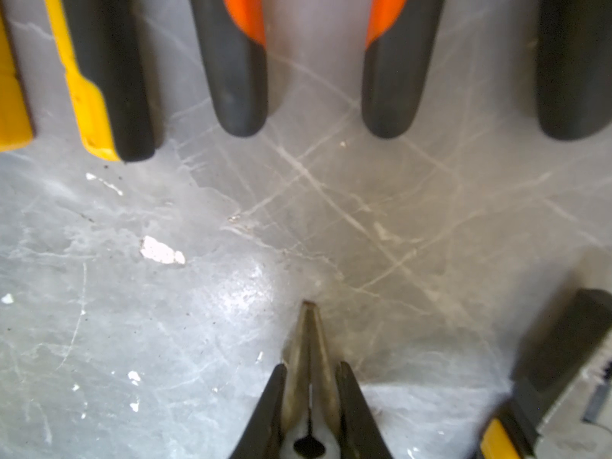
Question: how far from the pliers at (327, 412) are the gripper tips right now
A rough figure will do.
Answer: 3 centimeters from the fingertips.

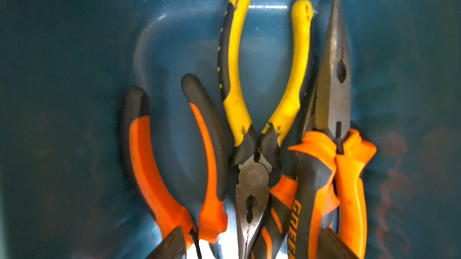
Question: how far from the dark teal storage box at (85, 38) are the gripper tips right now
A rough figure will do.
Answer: 11 centimeters from the fingertips.

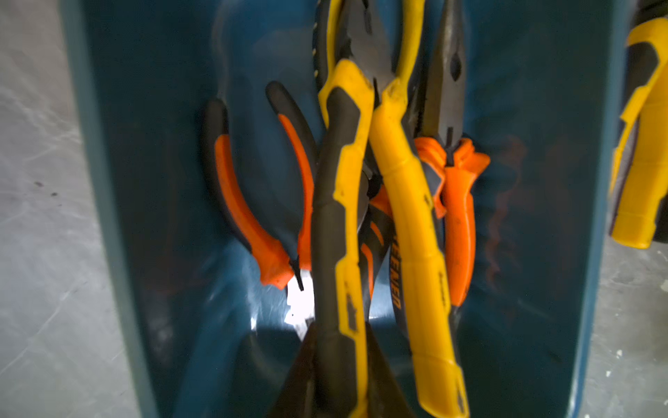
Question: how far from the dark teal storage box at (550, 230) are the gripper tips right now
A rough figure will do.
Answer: 10 centimeters from the fingertips.

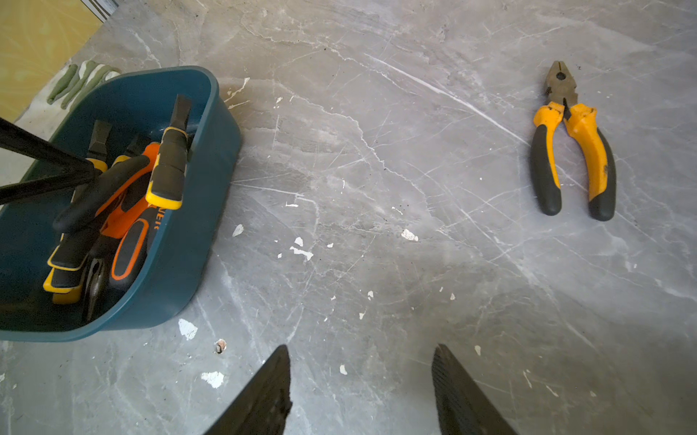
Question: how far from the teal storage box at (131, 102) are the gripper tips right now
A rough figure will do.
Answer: 36 centimeters from the fingertips.

